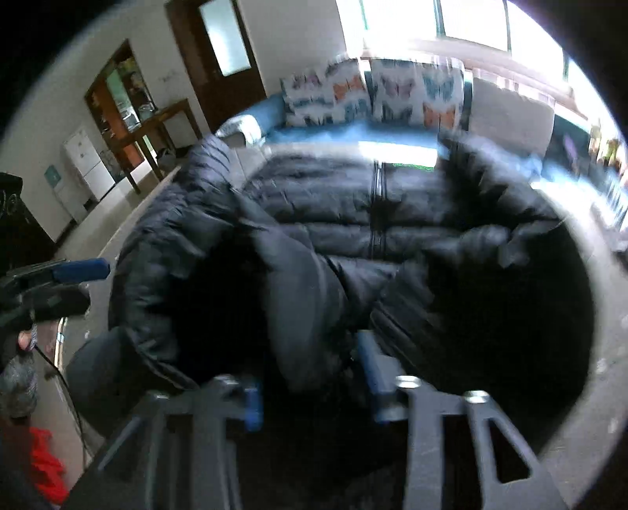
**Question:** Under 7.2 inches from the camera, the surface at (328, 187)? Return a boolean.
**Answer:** False

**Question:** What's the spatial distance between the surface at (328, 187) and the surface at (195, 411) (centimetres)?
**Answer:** About 26.3 centimetres

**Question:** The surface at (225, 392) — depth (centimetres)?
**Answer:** About 6.7 centimetres

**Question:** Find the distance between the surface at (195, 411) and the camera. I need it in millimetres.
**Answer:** About 55 millimetres

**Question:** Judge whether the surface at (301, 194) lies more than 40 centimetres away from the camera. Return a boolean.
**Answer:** False

